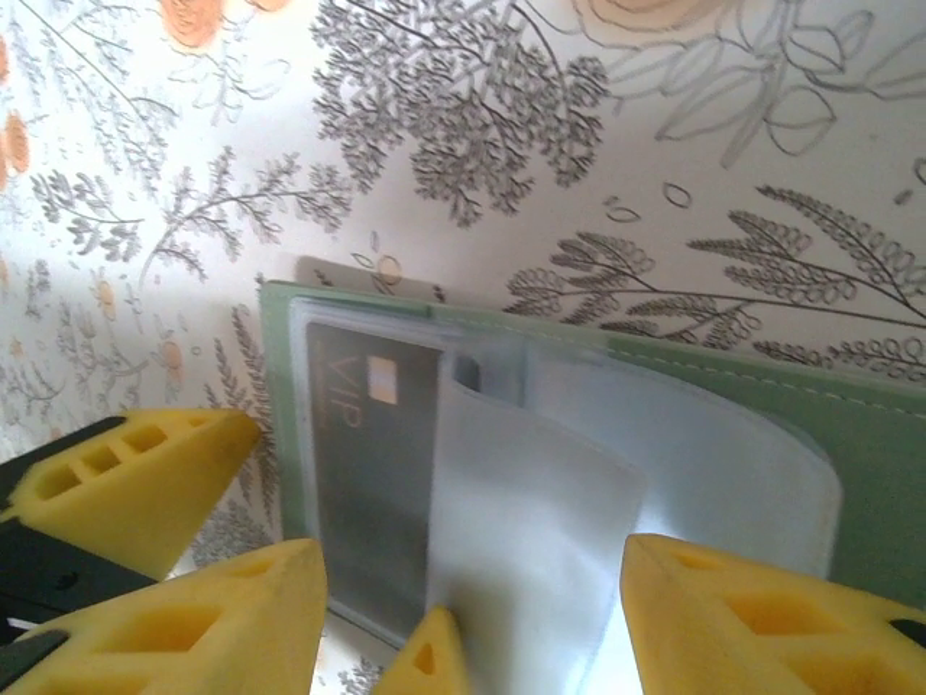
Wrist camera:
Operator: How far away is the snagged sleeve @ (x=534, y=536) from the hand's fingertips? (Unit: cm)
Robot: 2.5
